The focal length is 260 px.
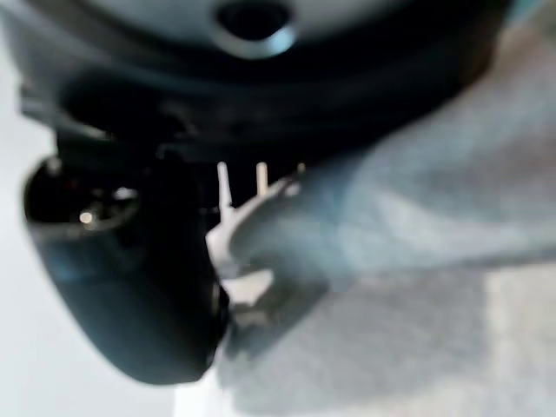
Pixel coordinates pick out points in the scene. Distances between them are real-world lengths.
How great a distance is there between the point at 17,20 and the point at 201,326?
0.090m

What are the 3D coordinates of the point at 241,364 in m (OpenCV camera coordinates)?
(-0.012, 0.050, 0.090)

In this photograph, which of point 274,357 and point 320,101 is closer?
point 320,101

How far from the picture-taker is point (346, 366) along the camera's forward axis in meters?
0.075

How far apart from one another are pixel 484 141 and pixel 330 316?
6.1 centimetres

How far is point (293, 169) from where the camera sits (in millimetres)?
78

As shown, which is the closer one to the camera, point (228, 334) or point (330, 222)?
point (330, 222)

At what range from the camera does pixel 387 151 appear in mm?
68

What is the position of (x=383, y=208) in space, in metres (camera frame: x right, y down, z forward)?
(0.027, -0.002, 0.067)

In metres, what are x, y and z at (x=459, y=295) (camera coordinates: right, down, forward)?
(0.048, 0.021, 0.069)

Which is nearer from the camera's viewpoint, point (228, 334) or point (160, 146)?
point (160, 146)

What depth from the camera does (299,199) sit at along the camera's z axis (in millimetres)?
73

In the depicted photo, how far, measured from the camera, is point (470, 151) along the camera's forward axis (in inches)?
2.39

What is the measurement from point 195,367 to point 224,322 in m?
0.017

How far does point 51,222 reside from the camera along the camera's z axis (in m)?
0.068

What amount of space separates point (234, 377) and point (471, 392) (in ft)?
0.223

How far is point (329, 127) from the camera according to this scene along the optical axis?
68mm

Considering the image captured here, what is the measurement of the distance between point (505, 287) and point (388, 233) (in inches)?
1.19

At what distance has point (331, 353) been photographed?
7.8 cm

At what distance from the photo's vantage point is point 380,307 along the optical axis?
0.076 meters

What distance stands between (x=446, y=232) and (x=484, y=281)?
0.018 meters
